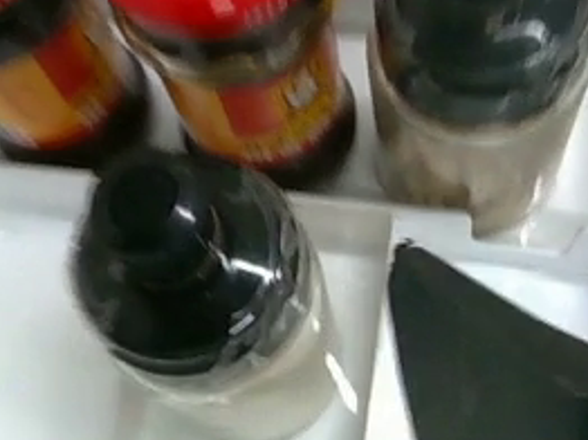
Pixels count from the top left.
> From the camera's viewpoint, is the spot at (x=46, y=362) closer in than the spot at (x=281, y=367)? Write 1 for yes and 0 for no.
0
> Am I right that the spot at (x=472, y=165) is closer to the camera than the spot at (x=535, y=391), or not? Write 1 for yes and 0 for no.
0
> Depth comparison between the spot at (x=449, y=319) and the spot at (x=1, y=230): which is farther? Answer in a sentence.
The spot at (x=1, y=230) is further away.
